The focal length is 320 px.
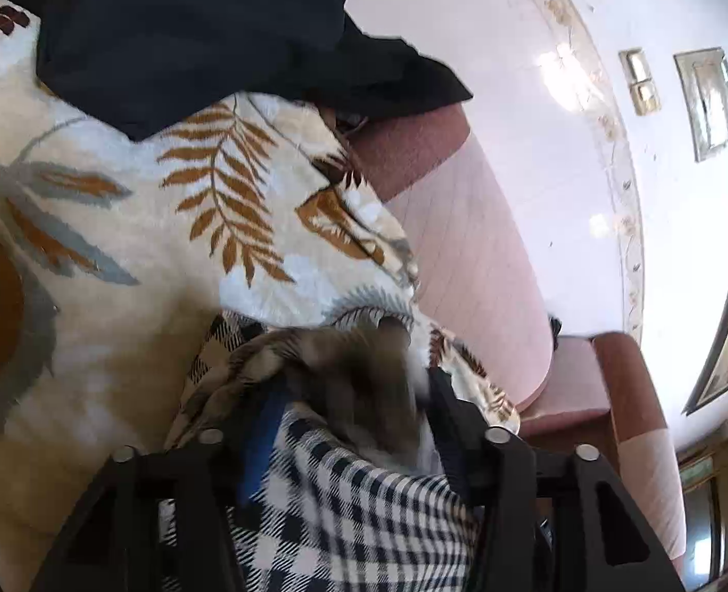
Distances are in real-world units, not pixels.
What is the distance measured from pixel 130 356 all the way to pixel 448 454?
141 mm

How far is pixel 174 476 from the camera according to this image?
0.061m

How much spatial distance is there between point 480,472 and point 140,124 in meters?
0.243

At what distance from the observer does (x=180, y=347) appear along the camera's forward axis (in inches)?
5.77

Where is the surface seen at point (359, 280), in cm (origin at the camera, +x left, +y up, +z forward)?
(0.5, 1.7, 35.8)

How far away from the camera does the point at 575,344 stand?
3.020 ft

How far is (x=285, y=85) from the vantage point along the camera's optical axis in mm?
245

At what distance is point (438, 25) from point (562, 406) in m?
1.030

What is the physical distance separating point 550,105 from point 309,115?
1.923ft

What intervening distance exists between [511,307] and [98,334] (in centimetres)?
61.4

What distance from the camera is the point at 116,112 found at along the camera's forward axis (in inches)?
4.81

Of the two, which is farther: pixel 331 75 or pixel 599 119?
pixel 599 119

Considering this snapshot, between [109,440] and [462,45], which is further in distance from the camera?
[462,45]

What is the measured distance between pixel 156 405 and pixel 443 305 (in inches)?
18.96

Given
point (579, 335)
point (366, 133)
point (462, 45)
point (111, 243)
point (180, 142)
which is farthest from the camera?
point (579, 335)

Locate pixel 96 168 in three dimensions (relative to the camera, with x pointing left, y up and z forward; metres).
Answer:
(0.144, 0.069, 0.115)

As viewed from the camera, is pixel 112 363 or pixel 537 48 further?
pixel 537 48

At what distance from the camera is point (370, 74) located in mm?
318

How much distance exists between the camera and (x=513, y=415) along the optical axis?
2.253 feet

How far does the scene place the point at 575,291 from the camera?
834mm

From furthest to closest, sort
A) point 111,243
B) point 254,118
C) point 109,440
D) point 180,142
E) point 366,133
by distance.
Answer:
point 366,133 → point 254,118 → point 180,142 → point 111,243 → point 109,440

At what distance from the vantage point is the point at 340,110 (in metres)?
0.330

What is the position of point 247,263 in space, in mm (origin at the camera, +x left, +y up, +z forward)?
(81, 22, 209)
